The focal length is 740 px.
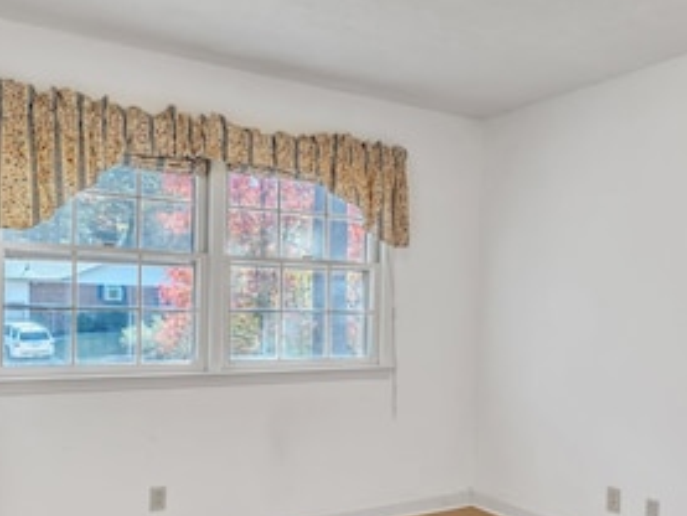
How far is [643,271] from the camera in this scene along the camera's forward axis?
362 cm

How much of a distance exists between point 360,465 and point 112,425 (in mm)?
1431

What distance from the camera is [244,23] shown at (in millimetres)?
3406

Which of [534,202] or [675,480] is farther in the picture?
[534,202]

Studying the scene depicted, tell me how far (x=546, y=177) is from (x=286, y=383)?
1921 millimetres

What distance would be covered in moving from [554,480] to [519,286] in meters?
1.17

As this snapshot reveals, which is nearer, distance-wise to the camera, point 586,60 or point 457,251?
point 586,60

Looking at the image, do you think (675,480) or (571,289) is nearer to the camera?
(675,480)

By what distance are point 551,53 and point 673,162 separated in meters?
0.79

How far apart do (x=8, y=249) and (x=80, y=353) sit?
569mm

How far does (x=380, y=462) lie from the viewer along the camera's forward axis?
4365mm

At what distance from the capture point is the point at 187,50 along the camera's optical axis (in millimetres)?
3814

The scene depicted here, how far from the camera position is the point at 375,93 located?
4383 millimetres

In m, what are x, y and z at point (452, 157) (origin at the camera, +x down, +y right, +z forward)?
(-0.63, 0.71, 4.75)

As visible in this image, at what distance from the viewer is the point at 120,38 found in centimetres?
369

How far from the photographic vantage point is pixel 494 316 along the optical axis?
463cm

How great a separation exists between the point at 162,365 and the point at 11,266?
2.72ft

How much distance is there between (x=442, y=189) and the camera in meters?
4.70

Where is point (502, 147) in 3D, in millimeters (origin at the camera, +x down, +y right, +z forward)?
(-689, 1020, 4680)

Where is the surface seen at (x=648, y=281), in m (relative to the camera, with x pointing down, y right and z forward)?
(0.12, 1.54, 3.59)

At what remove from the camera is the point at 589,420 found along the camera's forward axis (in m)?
3.86
